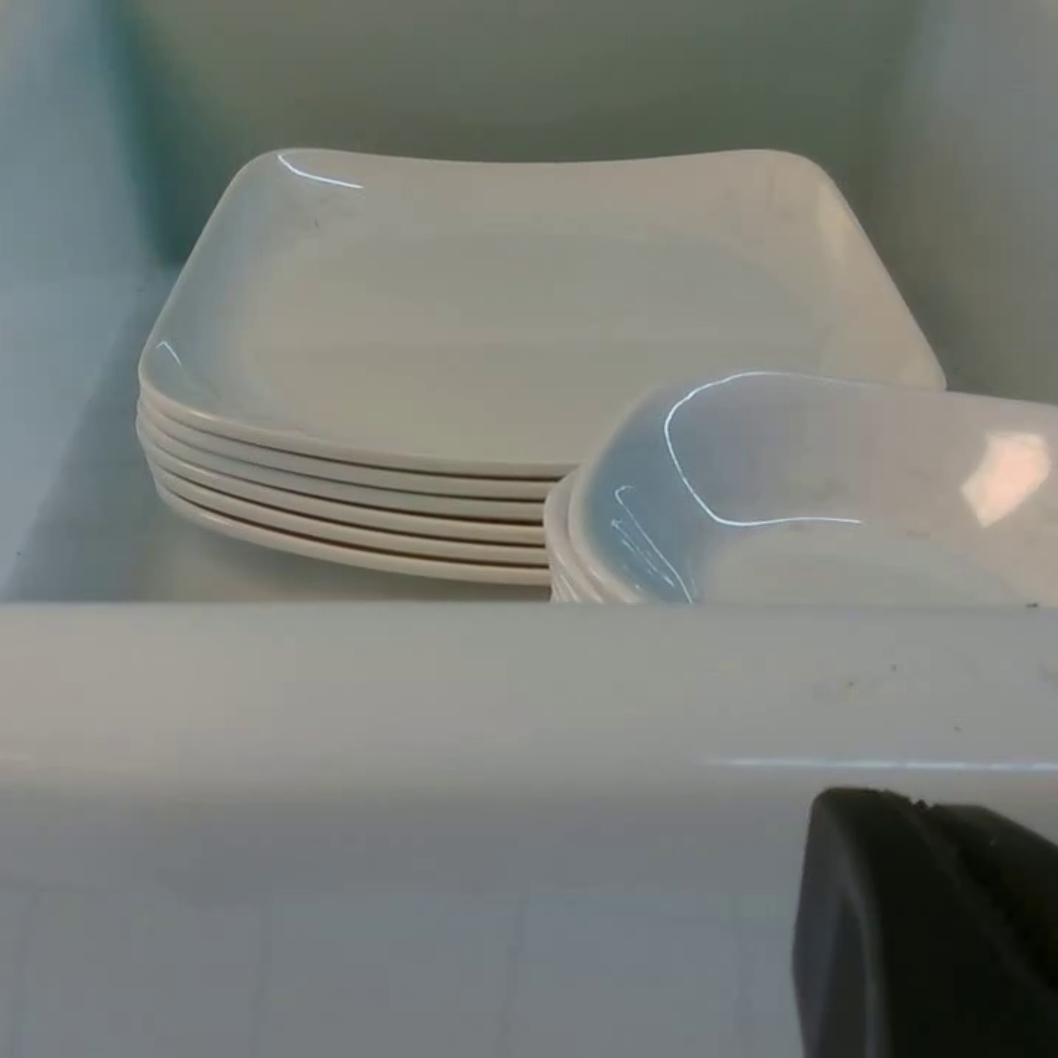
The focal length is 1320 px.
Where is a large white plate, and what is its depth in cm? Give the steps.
Pixel: (435, 310)
Edge pixels: (164, 312), (910, 315)
Apparent size = sqrt((910 - 164)**2 + (315 - 312)**2) = 746 px
True size ~ 24.0 cm
Distance = focal length * true size / apparent size = 1320 * 24.0 / 746 = 42.5 cm
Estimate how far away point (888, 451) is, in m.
0.31
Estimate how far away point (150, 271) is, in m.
0.57
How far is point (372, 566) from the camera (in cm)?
37.2
